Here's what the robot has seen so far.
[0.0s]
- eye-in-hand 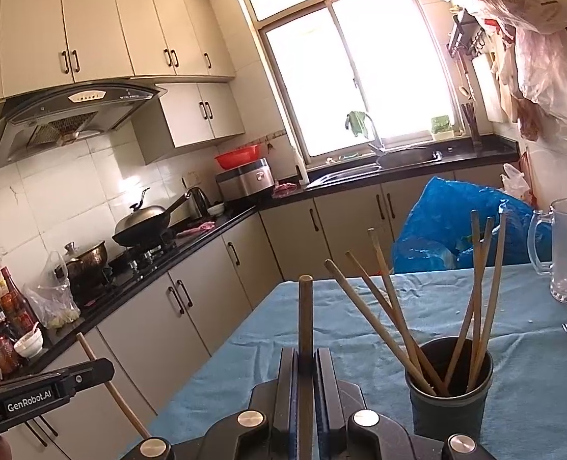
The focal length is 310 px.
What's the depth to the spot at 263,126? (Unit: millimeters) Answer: 2213 mm
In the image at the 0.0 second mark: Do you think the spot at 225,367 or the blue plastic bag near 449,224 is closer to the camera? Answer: the spot at 225,367
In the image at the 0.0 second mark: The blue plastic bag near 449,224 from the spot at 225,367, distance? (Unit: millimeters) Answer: 667 mm
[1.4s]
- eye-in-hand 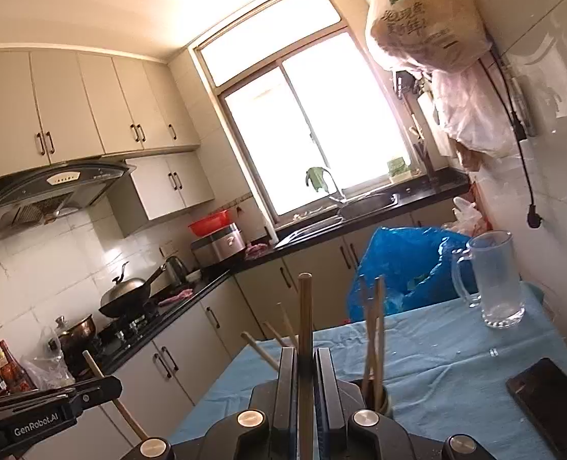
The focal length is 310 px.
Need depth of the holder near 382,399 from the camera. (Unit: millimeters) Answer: 287 mm
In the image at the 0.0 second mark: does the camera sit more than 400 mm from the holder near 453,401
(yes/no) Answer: no
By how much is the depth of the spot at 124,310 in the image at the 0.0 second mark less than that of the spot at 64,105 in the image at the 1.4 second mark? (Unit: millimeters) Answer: 314 mm
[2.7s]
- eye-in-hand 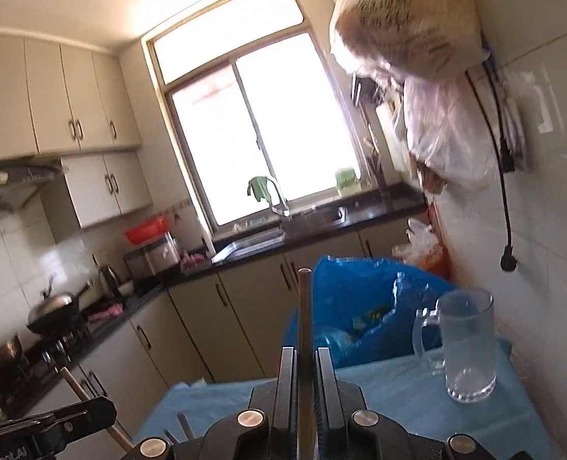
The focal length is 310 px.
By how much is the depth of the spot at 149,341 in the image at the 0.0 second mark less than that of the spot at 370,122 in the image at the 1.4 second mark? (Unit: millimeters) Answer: 939 mm
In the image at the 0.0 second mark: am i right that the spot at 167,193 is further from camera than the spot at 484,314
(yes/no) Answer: yes
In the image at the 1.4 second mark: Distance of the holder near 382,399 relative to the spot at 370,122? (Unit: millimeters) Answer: 1997 mm
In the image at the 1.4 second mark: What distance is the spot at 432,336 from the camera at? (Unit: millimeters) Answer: 495 mm
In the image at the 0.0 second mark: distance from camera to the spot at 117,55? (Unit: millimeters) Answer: 1259 mm
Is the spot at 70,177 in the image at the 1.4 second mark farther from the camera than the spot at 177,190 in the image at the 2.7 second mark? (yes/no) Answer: no
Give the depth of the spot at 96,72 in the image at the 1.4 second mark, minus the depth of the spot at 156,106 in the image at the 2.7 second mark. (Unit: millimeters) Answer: -458 mm
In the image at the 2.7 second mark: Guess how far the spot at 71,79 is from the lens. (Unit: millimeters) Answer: 1467 mm
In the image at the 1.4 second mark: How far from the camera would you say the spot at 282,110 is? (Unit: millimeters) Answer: 2200 mm
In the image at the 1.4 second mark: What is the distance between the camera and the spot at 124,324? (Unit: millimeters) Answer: 1341 mm
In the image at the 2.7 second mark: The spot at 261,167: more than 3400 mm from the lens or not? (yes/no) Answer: no
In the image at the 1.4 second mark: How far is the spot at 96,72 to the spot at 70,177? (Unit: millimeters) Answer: 897 mm
